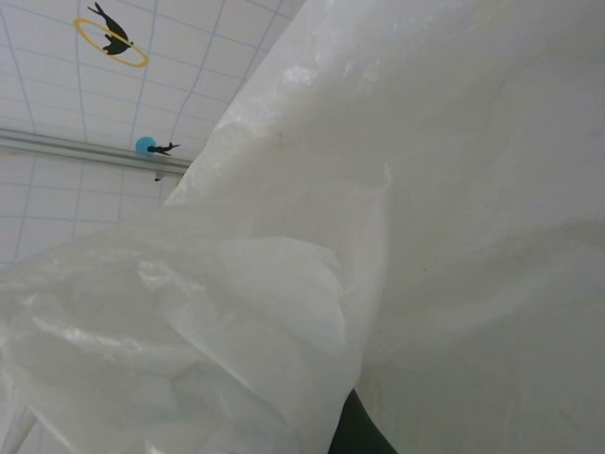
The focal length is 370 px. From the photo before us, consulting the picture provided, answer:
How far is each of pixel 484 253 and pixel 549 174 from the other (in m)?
0.056

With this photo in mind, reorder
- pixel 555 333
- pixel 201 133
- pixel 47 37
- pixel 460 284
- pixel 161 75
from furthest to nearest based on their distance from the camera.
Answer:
pixel 201 133 > pixel 161 75 > pixel 47 37 > pixel 460 284 > pixel 555 333

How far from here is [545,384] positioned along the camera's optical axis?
187mm

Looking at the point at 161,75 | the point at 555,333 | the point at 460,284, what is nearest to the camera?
the point at 555,333

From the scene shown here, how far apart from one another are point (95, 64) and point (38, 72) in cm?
9.8

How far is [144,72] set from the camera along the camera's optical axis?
0.610 m

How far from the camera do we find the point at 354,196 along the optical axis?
22.5cm

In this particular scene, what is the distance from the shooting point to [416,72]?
0.649 feet

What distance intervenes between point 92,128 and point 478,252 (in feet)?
2.575

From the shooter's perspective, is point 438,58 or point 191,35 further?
point 191,35

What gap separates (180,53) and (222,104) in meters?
0.136

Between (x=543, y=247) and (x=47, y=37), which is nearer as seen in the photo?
(x=543, y=247)

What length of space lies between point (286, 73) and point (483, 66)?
10.8cm

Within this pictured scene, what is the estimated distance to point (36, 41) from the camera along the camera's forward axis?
539 millimetres

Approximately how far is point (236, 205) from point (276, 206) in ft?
0.076

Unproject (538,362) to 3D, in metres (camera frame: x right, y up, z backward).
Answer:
(0.122, -0.071, -0.192)

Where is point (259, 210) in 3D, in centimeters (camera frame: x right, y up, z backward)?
(-2.7, 1.0, -21.7)

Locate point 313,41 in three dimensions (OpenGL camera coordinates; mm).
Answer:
(4, 97, -192)

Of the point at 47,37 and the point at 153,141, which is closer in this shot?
the point at 47,37

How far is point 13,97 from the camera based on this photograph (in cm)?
64.9

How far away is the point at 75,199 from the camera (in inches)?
30.66

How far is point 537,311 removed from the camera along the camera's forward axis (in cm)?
19.7

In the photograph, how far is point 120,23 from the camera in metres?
0.517
